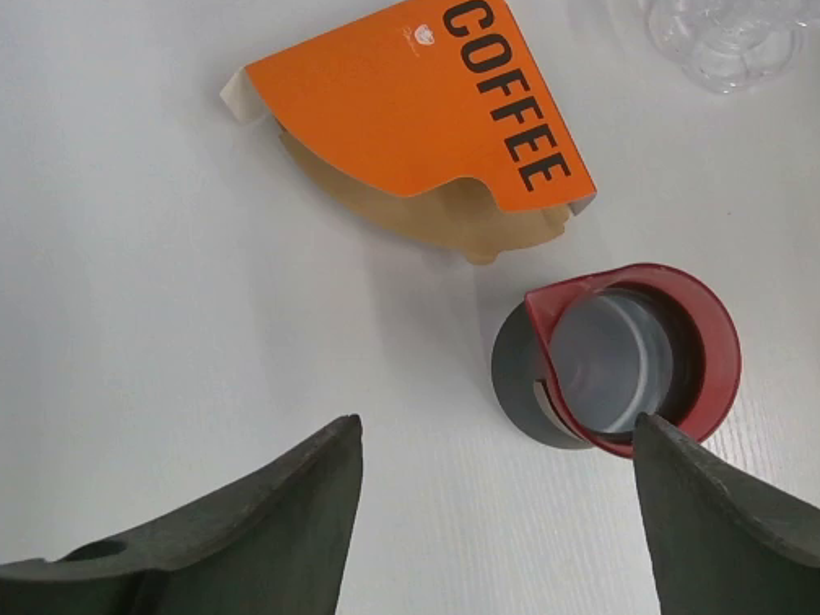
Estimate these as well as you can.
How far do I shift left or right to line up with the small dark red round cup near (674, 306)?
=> right by 7.0 cm
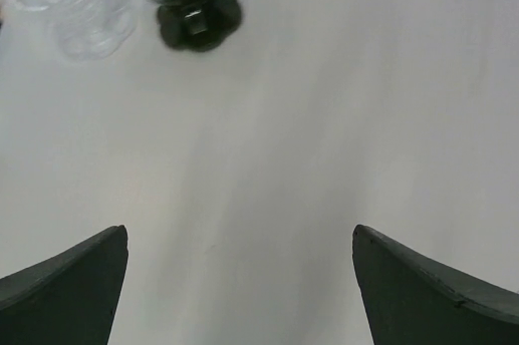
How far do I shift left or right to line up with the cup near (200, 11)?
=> left by 3.7 cm
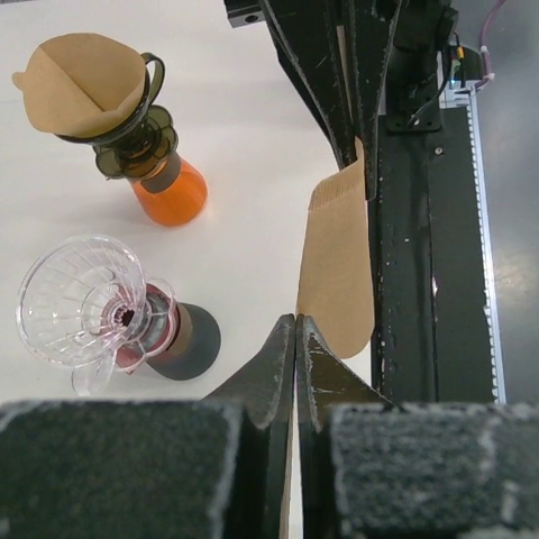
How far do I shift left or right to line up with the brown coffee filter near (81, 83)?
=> left by 21.0 cm
